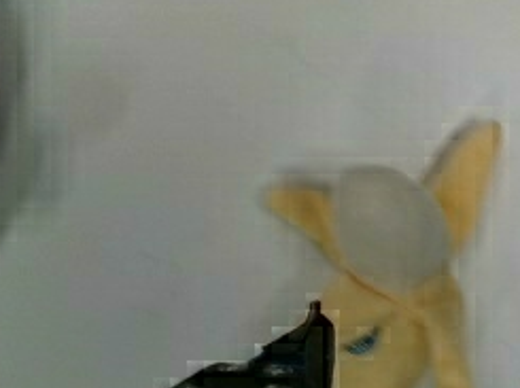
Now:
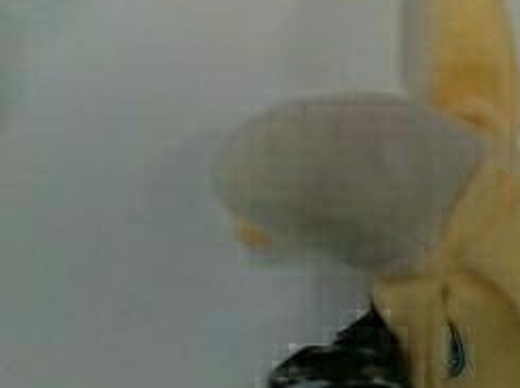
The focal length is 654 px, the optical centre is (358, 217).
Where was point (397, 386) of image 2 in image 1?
on the gripper
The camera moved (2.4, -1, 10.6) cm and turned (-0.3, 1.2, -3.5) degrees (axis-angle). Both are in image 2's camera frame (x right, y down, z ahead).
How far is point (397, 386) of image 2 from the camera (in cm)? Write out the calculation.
In image 1: it moves with the camera, so can't triangulate
Depth by eye ≈ 11.8 cm
